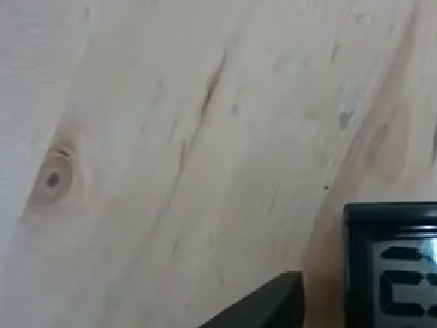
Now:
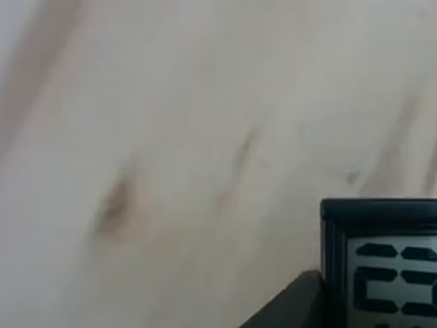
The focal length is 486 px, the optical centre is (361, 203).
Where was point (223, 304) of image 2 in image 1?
[196, 283]
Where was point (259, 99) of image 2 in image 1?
[224, 30]
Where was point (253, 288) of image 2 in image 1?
[231, 261]
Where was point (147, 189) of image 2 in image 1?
[93, 148]
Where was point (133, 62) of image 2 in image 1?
out of view
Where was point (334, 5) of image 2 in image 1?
out of view
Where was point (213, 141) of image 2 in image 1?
[170, 85]
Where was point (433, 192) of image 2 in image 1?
out of view
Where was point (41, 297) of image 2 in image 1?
out of view
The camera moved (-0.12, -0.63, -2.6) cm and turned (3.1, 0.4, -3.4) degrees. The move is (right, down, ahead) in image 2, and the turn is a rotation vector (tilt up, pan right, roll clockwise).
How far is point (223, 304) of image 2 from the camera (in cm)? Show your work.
Match in image 1: (196, 283)
Lens distortion: small
With the camera's turn undone = (196, 283) rotated by (-3.1, -0.4, 3.4) degrees = (185, 300)
Shift in x = 185 - 223 = -38 px
Pixels from centre = 185 - 361 = -176 px
Depth = (focal length * move right - pixels from centre * move ahead) / shift = (486 * (-0.12) - (-176) * (-2.6)) / (-38) = (-58.32 - 457.6) / (-38) = -515.92 / (-38) = 13.6 cm
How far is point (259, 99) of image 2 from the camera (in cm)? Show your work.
Match in image 1: (224, 30)
Lens distortion: small
With the camera's turn undone = (224, 30) rotated by (-3.1, -0.4, 3.4) degrees = (232, 51)
Shift in y = 51 - 99 = -48 px
Pixels from centre = 51 - 203 = -152 px
Depth = (focal length * move down - pixels from centre * move ahead) / shift = (486 * (-0.63) - (-152) * (-2.6)) / (-48) = (-306.18 - 395.2) / (-48) = -701.38 / (-48) = 14.6 cm
